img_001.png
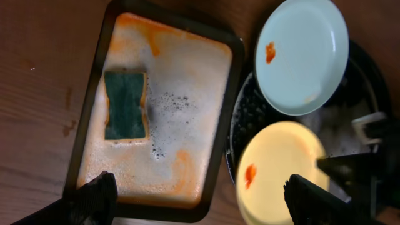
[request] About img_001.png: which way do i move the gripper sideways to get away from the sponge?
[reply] right
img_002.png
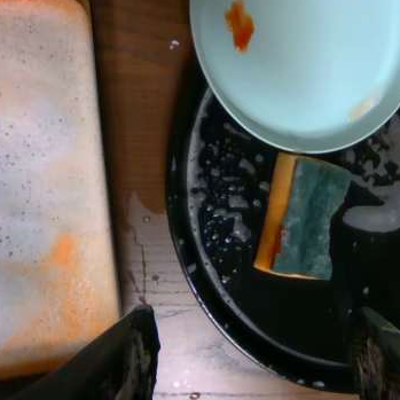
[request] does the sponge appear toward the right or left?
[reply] right
